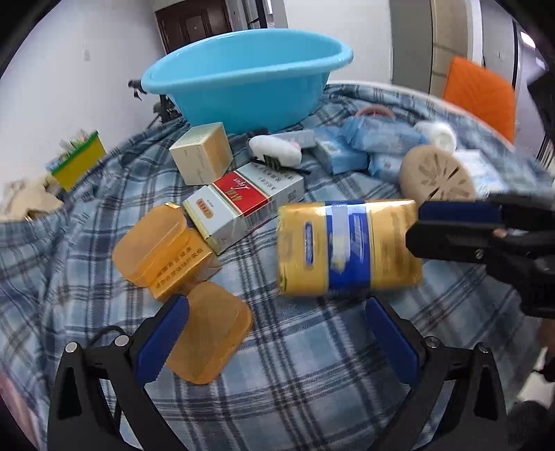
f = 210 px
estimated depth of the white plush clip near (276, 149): 15.5 cm.
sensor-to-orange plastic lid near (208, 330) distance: 10.6 cm.
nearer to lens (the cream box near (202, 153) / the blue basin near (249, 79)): The blue basin.
